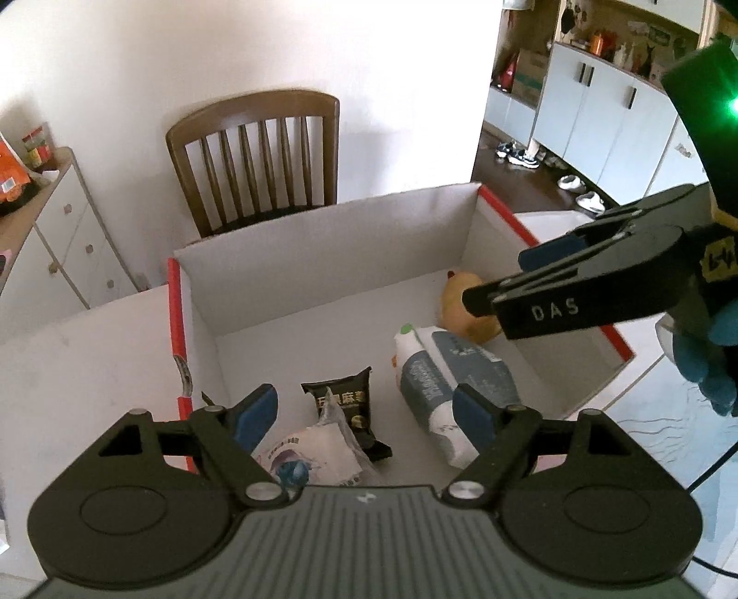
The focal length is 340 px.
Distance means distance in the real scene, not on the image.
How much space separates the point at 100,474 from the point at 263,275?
0.774ft

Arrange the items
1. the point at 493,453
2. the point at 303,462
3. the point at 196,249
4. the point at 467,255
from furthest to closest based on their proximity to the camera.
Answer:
the point at 467,255, the point at 196,249, the point at 303,462, the point at 493,453

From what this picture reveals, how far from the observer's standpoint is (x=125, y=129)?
0.647 metres

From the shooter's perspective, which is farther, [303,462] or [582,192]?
[582,192]

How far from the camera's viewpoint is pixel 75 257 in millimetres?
607

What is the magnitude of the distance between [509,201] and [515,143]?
724 millimetres

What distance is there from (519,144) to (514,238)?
254.8 cm

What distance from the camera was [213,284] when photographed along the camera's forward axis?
10.30 inches

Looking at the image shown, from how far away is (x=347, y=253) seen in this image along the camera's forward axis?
0.982 feet

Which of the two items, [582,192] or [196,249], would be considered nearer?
[196,249]

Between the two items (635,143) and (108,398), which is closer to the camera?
(108,398)

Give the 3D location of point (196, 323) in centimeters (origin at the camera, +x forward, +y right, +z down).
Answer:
(24.2, -12.9, 1.3)

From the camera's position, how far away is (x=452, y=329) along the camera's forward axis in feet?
0.976

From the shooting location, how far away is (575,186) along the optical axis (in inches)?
76.03

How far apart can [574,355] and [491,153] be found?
2487 millimetres

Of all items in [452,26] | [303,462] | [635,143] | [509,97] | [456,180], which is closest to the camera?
[303,462]

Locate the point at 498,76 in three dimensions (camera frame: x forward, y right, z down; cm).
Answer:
(216.1, 106.0, -184.5)

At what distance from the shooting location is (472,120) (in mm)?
1036

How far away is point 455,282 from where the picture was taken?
1.047 ft

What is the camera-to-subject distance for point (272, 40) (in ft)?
2.111

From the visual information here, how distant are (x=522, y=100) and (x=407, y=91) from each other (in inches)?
71.15

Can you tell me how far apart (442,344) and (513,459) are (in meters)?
0.183

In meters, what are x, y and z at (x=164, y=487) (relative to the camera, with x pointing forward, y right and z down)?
(0.055, -0.042, 0.037)
